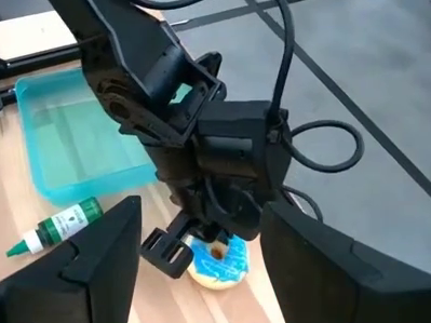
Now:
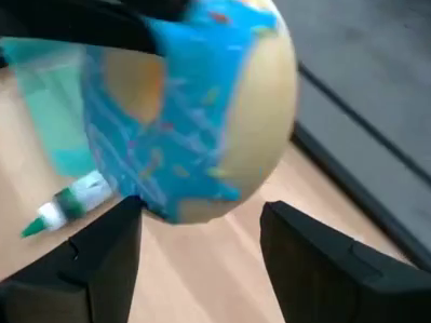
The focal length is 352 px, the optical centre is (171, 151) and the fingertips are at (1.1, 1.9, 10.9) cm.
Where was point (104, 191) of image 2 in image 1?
[80, 224]
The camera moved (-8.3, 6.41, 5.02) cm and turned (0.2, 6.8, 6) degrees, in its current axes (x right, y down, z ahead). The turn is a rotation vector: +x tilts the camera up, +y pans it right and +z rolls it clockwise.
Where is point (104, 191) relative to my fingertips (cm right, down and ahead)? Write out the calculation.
Same point in image 1: (80, 224)
Lens distortion: small
Without the rotation = (80, 224) rotated by (-0.2, -6.8, -6) degrees = (42, 240)
Parallax in x = 42 - 104 = -62 px
Pixels from centre = 42 - 171 = -129 px
Depth = (focal length * move right - pixels from centre * move ahead) / parallax = (352 * (-8.3) - (-129) * 5.02) / (-62) = (-2921.6 - (-647.58)) / (-62) = -2274.02 / (-62) = 36.7 cm
Right of the camera = (x - centre x) * depth / focal length = (104 - 171) * 36.7 / 352 = -7.0 cm
Down from the camera = (y - centre y) * depth / focal length = (191 - 151) * 36.7 / 352 = 4.2 cm
Offset = (right, down, depth) - fingertips = (-7.0, 4.2, 36.7) - (1.1, 1.9, 10.9) = (-8.1, 2.3, 25.8) cm
Between the fingers? no
